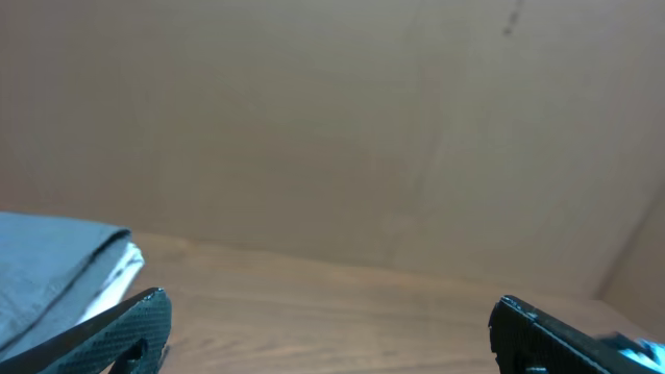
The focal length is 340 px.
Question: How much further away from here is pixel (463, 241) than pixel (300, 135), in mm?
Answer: 178mm

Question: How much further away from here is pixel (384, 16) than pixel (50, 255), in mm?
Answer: 170mm

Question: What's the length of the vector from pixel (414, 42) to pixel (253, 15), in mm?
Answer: 274mm

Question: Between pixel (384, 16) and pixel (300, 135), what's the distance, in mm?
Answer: 247mm

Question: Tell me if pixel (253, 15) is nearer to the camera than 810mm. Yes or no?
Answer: Yes

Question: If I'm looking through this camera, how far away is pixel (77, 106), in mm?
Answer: 528mm

